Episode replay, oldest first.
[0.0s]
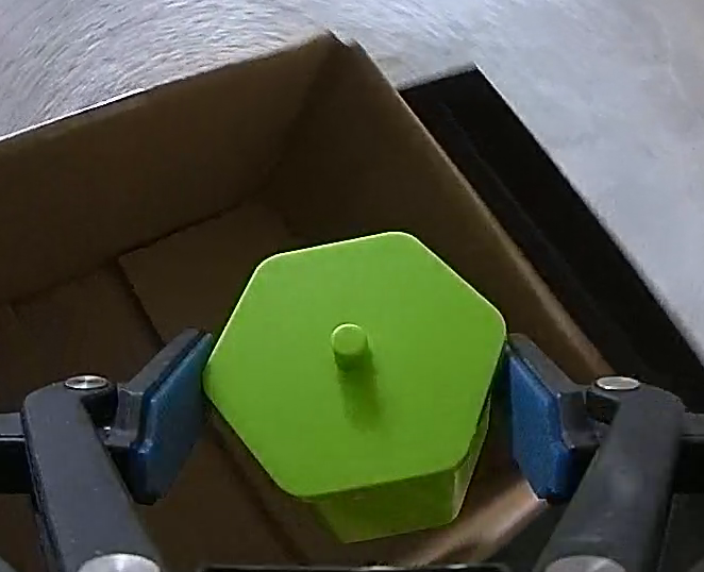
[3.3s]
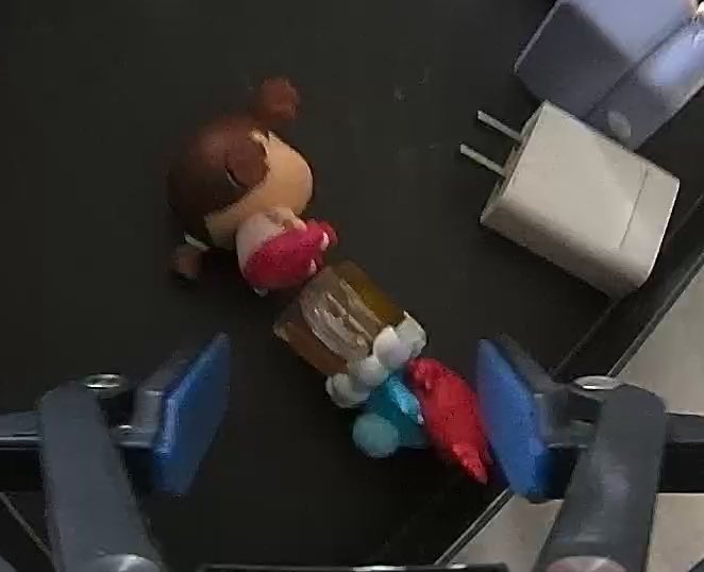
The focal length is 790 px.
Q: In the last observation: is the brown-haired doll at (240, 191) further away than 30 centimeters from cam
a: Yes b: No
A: b: No
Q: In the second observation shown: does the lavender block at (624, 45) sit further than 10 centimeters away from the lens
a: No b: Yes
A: b: Yes
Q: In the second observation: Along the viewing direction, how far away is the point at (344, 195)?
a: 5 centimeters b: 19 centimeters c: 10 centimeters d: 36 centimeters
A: b: 19 centimeters
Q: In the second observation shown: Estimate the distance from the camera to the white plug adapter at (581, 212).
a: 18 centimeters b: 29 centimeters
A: a: 18 centimeters
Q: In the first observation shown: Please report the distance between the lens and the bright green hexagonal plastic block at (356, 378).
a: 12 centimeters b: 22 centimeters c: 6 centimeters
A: a: 12 centimeters
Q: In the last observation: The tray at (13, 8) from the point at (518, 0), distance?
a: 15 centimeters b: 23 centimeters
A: a: 15 centimeters
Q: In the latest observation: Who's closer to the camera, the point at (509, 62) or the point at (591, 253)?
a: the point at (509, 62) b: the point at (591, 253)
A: b: the point at (591, 253)
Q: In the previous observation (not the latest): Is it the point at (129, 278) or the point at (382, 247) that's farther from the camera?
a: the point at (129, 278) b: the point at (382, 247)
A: a: the point at (129, 278)
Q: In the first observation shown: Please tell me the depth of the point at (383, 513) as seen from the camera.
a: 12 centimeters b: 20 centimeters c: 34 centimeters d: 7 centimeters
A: a: 12 centimeters
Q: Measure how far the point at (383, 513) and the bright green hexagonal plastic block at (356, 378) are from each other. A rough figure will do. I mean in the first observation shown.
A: 2 centimeters
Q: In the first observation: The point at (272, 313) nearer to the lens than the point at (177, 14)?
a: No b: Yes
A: b: Yes
